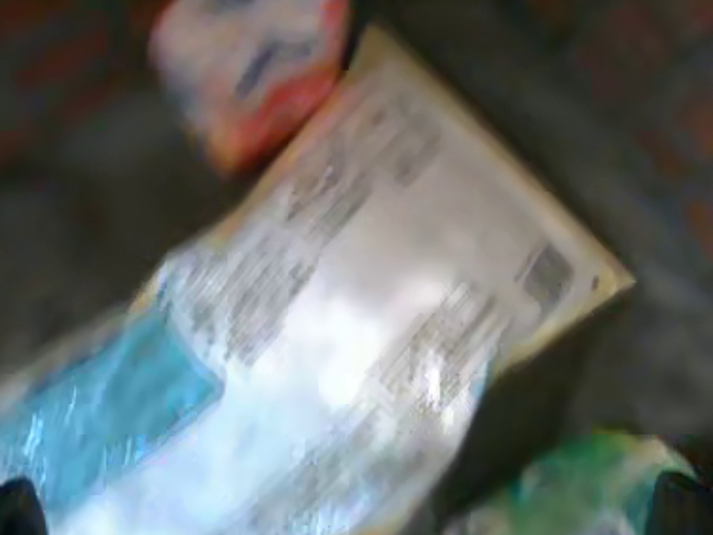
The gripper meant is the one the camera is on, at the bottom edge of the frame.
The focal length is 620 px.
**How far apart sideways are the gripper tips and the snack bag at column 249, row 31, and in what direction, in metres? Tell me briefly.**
Maybe 0.026 m left.

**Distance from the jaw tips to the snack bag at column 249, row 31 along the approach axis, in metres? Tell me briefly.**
0.104 m in the pointing direction.

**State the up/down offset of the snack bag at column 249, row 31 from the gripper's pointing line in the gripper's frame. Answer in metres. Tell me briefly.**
Just 0.063 m up.

